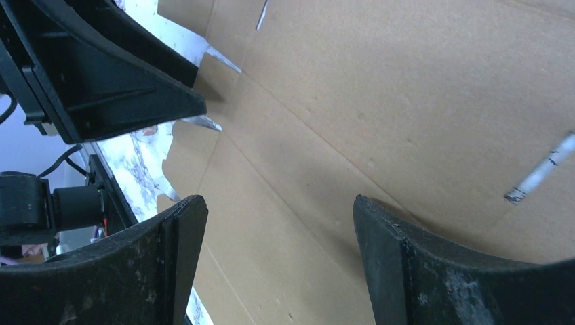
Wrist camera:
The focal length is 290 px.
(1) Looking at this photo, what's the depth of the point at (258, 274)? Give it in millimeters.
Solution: 214
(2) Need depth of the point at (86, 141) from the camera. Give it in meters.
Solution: 0.181
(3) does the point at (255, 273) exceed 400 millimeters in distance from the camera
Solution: No
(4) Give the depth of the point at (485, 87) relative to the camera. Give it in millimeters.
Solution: 114
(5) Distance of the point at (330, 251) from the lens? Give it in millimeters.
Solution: 168
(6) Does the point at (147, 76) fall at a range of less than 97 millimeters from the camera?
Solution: No
